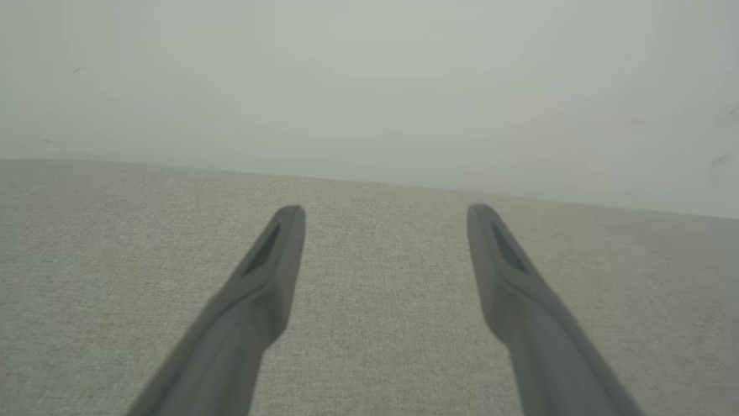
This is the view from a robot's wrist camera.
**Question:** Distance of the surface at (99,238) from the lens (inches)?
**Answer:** 13.0 in

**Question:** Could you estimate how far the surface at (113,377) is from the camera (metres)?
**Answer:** 0.230 m

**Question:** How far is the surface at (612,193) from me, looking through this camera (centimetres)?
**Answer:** 73.3 cm

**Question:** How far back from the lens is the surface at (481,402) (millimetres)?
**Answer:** 237 mm

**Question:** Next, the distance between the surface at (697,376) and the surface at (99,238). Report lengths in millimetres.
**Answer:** 448 mm

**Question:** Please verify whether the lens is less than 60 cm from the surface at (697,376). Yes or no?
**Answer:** Yes

